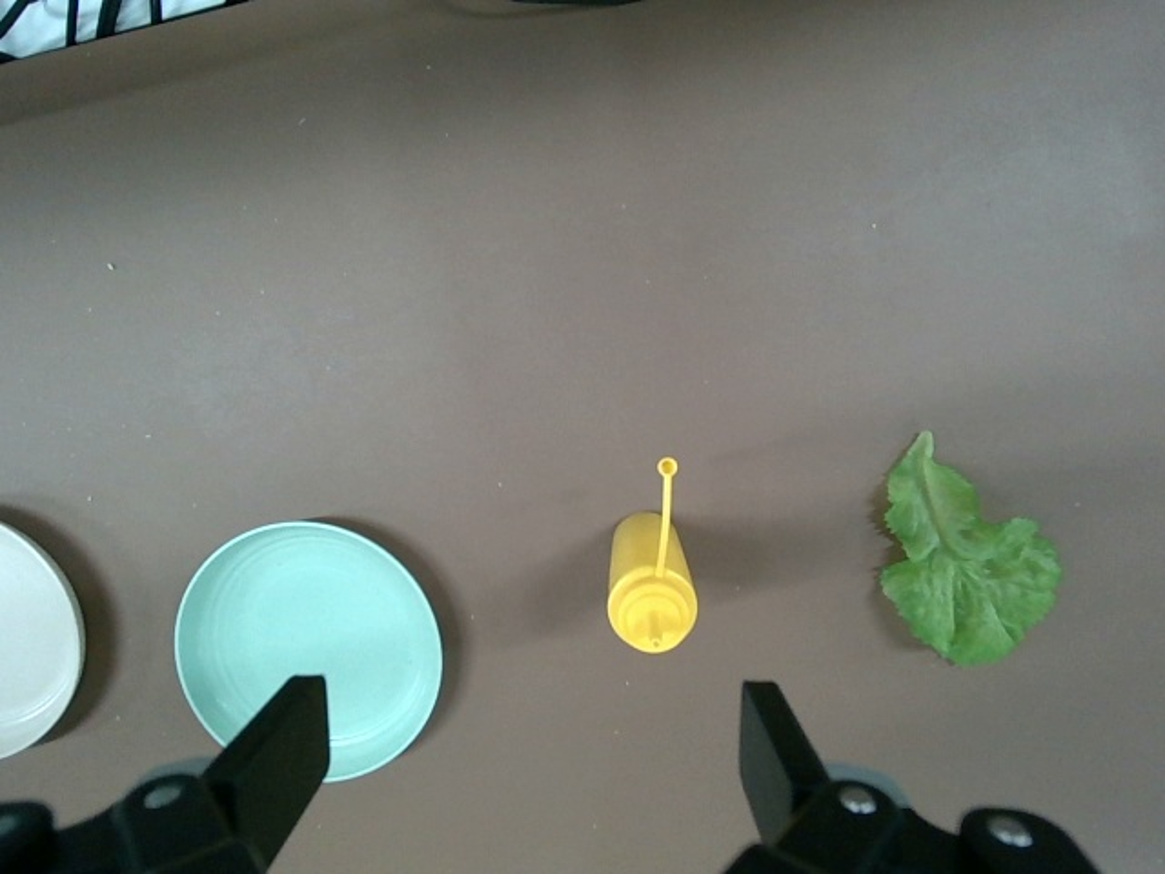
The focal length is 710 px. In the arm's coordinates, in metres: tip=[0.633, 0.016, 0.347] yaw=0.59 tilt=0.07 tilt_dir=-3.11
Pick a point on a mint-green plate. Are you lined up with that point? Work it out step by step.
Mint-green plate: at (297, 596)
Where the gripper would land: (597, 483)
Error right in the image ≈ -0.226 m
Error up in the image ≈ -0.083 m
Image right, in the arm's axes = (cos(yaw), sin(yaw)) = (cos(0.59), sin(0.59)) = (0.831, 0.556)
Image up, in the arm's axes = (-sin(yaw), cos(yaw)) = (-0.556, 0.831)
Move = error right × image right + error up × image up = -0.226 × (0.831, 0.556) + (-0.083) × (-0.556, 0.831) = (-0.142, -0.195) m
Target = tip + move = (0.633, 0.016) + (-0.142, -0.195) = (0.491, -0.179) m
Length of the move = √((-0.142)² + (-0.195)²) = 0.241 m
Lined up (within 0.02 m)? 0.241 ≥ 0.02, so no
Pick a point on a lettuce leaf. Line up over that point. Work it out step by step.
Lettuce leaf: at (976, 581)
Where the gripper would land: (597, 483)
Error right in the image ≈ 0.268 m
Error up in the image ≈ -0.072 m
Image right, in the arm's axes = (cos(yaw), sin(yaw)) = (cos(0.59), sin(0.59)) = (0.831, 0.556)
Image up, in the arm's axes = (-sin(yaw), cos(yaw)) = (-0.556, 0.831)
Move = error right × image right + error up × image up = 0.268 × (0.831, 0.556) + (-0.072) × (-0.556, 0.831) = (0.263, 0.089) m
Target = tip + move = (0.633, 0.016) + (0.263, 0.089) = (0.896, 0.105) m
Length of the move = √(0.263² + 0.089²) = 0.278 m
Already lined up (within 0.02 m)? 0.278 ≥ 0.02, so no
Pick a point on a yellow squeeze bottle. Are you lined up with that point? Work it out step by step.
Yellow squeeze bottle: at (652, 592)
Where the gripper would land: (597, 483)
Error right in the image ≈ 0.034 m
Error up in the image ≈ -0.037 m
Image right, in the arm's axes = (cos(yaw), sin(yaw)) = (cos(0.59), sin(0.59)) = (0.831, 0.556)
Image up, in the arm's axes = (-sin(yaw), cos(yaw)) = (-0.556, 0.831)
Move = error right × image right + error up × image up = 0.034 × (0.831, 0.556) + (-0.037) × (-0.556, 0.831) = (0.049, -0.012) m
Target = tip + move = (0.633, 0.016) + (0.049, -0.012) = (0.682, 0.004) m
Length of the move = √(0.049² + (-0.012)²) = 0.050 m
Lined up (within 0.02 m)? 0.050 ≥ 0.02, so no
